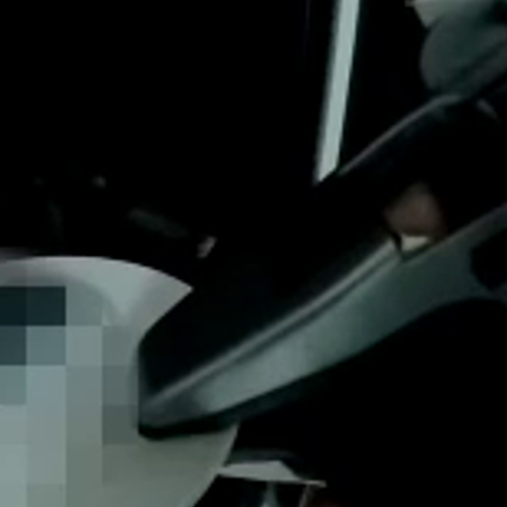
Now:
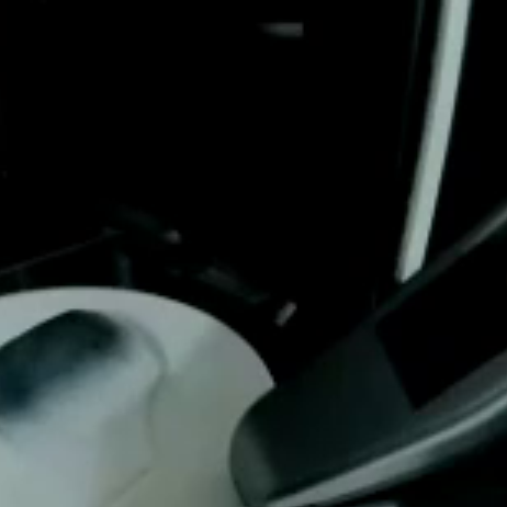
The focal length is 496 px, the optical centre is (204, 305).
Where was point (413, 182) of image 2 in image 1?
[318, 118]
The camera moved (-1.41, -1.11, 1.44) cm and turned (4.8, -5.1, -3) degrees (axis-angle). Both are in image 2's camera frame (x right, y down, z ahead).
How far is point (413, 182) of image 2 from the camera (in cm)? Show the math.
Match in image 1: (318, 118)
Lens distortion: too large to triangulate
Depth by eye ≈ 19.8 cm
